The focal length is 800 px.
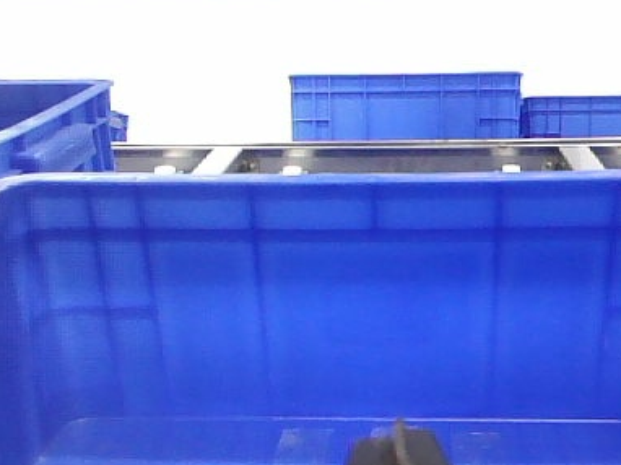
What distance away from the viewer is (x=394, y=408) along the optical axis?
49.6cm

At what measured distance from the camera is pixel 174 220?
468mm

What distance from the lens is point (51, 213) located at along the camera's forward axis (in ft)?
1.560

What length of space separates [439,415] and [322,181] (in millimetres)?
167

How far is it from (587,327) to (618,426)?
0.233 feet

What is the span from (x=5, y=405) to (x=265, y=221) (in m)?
0.174

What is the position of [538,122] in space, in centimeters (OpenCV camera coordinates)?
(52.1, -25.1, 180.8)

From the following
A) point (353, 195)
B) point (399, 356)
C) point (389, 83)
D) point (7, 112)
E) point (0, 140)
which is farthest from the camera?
point (389, 83)

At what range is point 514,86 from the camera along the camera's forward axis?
146.8cm

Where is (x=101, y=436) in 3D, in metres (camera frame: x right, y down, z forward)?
(-0.128, 0.126, 0.502)

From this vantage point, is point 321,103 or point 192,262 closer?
point 192,262

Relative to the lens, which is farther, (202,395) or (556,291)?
(202,395)

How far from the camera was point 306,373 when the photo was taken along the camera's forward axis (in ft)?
1.624

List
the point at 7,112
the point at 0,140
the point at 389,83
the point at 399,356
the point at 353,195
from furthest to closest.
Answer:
the point at 389,83, the point at 7,112, the point at 0,140, the point at 399,356, the point at 353,195

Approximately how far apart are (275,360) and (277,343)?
0.012 m

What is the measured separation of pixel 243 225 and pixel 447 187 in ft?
0.389

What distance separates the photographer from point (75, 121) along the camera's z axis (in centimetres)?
70.2

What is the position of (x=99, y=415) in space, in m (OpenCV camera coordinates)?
(-0.133, 0.116, 0.517)

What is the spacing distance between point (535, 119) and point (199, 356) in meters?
1.473

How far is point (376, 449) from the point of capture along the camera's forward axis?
0.106m

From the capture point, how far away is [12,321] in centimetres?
46.5

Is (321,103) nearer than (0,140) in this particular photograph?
No

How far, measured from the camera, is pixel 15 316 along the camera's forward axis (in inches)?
18.37
